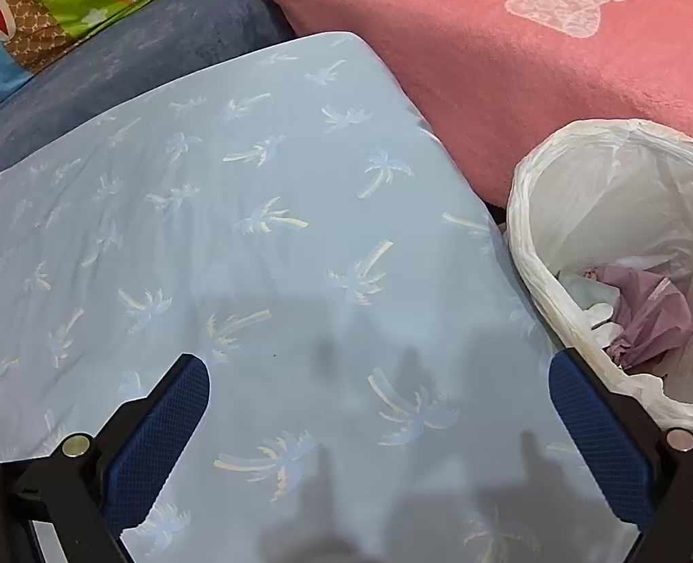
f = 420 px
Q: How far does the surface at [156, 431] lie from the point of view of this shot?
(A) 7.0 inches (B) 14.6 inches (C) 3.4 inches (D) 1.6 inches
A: (C) 3.4 inches
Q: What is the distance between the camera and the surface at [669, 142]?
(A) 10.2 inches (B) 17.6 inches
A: (A) 10.2 inches
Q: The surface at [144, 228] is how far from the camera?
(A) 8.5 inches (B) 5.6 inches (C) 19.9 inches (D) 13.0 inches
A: (D) 13.0 inches
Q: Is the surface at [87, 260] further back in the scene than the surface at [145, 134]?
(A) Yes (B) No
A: (B) No
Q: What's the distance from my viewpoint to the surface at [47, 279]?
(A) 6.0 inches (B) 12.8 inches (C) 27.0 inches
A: (B) 12.8 inches
